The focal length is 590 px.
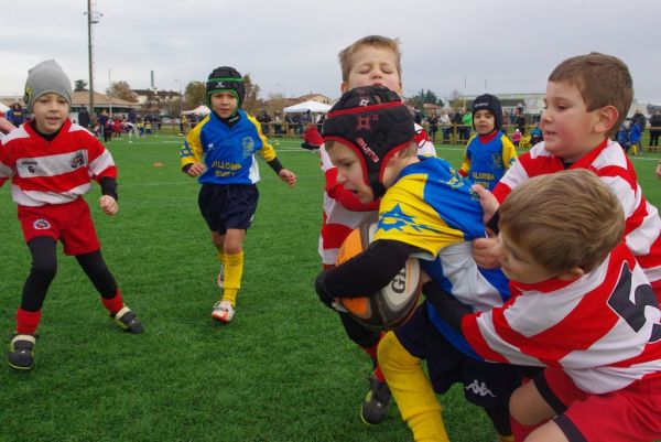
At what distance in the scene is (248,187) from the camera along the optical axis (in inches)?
215

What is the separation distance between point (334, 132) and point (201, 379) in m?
2.12

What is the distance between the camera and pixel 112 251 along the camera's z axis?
7062mm

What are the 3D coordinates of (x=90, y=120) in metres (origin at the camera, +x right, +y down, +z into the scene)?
(-16.63, -6.96, 40.62)

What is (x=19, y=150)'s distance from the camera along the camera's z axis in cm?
409

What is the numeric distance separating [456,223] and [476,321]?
15.1 inches

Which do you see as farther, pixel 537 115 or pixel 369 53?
pixel 537 115

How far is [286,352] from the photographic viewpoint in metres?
4.22

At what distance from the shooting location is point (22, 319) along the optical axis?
4.07m

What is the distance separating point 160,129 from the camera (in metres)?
58.6

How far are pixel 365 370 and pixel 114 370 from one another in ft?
5.52

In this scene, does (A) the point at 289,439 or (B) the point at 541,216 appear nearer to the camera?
(B) the point at 541,216

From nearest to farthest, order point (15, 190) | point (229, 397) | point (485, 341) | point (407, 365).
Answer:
point (485, 341), point (407, 365), point (229, 397), point (15, 190)

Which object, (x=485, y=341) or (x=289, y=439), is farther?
(x=289, y=439)

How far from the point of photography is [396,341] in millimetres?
2881

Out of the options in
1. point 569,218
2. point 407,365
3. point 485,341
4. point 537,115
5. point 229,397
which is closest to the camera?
point 569,218

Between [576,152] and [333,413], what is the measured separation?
77.1 inches

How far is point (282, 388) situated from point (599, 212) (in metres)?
2.43

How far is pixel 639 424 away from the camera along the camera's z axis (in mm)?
1977

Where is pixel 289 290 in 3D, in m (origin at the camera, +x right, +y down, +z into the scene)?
(-0.40, 0.67, 5.66)

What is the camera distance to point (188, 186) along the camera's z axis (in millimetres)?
13250

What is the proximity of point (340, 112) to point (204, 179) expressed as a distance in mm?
3263

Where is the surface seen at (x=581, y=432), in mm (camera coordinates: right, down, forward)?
(846, 714, 1976)
